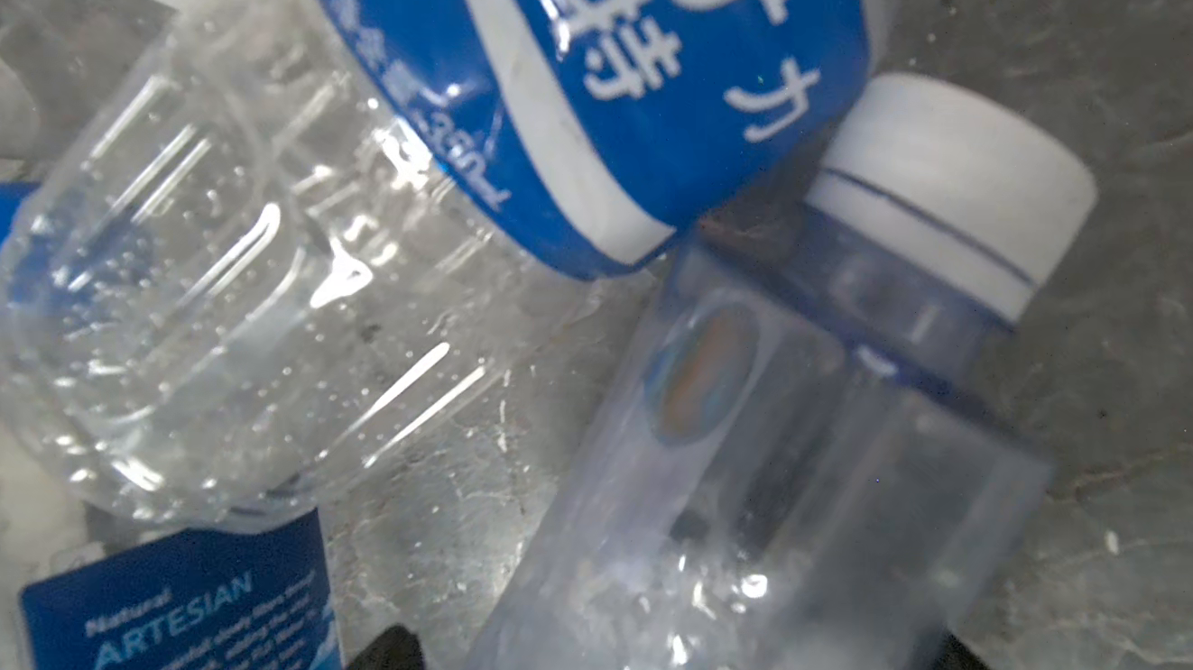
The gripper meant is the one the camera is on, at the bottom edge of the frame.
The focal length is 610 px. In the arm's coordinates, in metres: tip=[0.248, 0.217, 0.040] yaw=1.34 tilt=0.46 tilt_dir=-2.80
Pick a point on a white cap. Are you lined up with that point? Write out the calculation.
White cap: at (945, 179)
Spot straight below the gripper: (700, 558)
Gap right in the picture ≈ 0.037 m
Gap up in the picture ≈ 0.066 m
Picture right, in the arm's axes = (cos(yaw), sin(yaw)) = (cos(1.34), sin(1.34)) = (0.229, 0.973)
Picture up, in the arm's axes = (-sin(yaw), cos(yaw)) = (-0.973, 0.229)
Move = gap right × picture right + gap up × picture up = 0.037 × (0.229, 0.973) + 0.066 × (-0.973, 0.229) = (-0.056, 0.051) m
Goal = tip + move = (0.248, 0.217) + (-0.056, 0.051) = (0.192, 0.268) m
Length of the move = √((-0.056)² + 0.051²) = 0.076 m
Lined up (within 0.02 m)? 0.076 ≥ 0.02, so no
